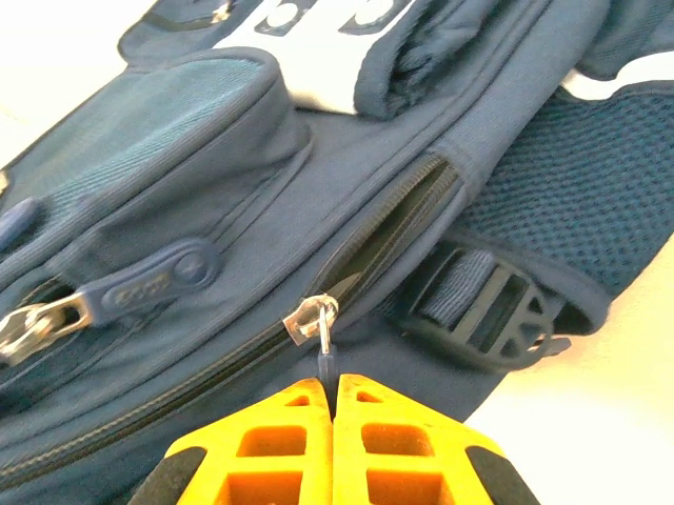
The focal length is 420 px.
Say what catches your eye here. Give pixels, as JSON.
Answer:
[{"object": "zip slider", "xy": [311, 317]}, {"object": "dark strap buckle", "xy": [484, 317]}]

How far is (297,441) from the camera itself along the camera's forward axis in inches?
2.83

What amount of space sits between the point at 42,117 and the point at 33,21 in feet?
0.357

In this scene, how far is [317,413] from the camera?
74 millimetres

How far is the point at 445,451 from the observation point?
0.205ft

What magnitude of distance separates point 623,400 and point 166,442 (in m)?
0.175

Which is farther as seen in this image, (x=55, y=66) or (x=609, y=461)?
(x=55, y=66)

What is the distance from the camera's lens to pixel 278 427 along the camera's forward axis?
0.235 ft

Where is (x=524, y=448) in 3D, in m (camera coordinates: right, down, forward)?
(0.082, 0.086, 0.178)

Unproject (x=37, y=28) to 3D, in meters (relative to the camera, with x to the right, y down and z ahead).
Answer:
(-0.346, -0.257, 0.479)

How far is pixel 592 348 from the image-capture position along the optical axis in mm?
180

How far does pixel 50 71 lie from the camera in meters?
0.504

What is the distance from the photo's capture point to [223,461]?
60mm

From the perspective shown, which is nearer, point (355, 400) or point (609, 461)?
point (355, 400)

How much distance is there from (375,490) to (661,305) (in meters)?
0.178

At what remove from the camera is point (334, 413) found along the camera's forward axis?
7.7 cm

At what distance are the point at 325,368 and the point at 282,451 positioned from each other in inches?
0.82

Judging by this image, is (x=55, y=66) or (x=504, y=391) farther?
(x=55, y=66)
